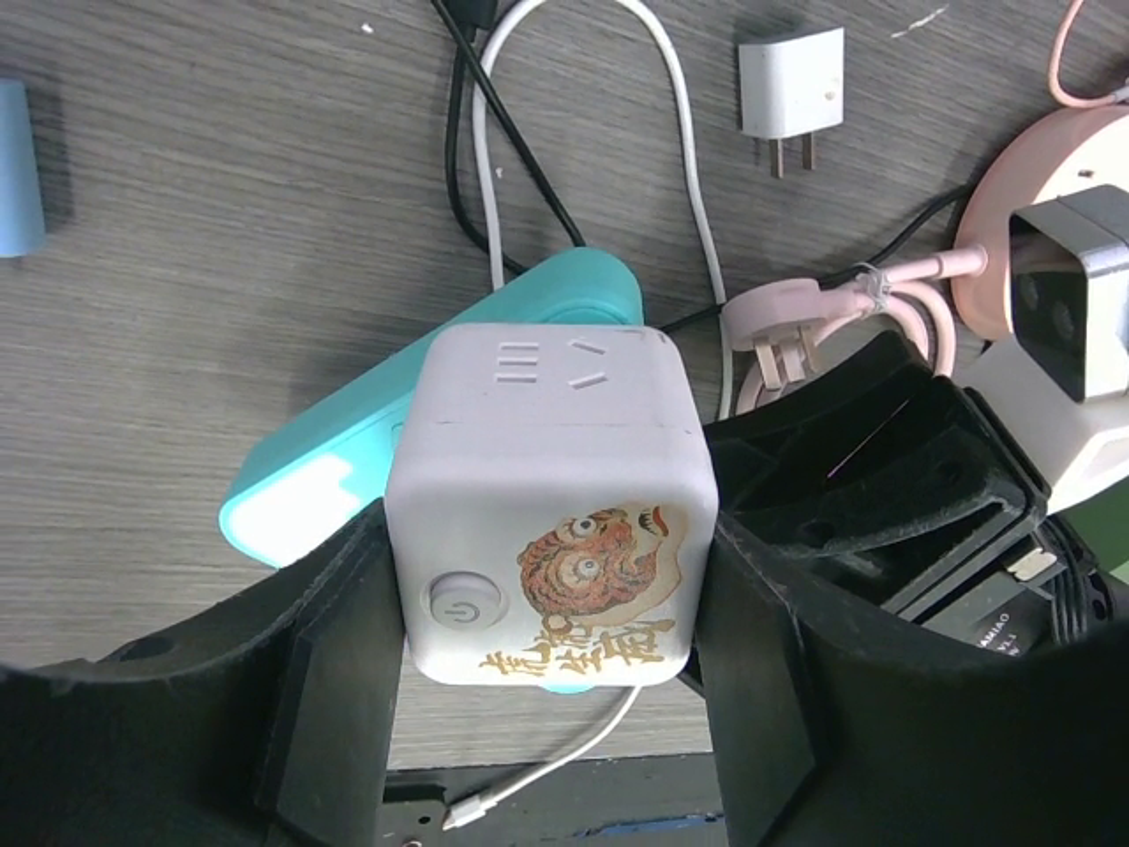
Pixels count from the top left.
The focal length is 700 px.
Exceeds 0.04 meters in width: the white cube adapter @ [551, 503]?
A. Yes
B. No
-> A. Yes
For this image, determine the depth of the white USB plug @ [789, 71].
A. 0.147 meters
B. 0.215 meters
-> B. 0.215 meters
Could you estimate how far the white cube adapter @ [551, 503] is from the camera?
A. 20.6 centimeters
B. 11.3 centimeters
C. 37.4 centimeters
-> B. 11.3 centimeters
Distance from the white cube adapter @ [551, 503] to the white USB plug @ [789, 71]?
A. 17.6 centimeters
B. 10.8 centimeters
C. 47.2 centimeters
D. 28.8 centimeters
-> A. 17.6 centimeters
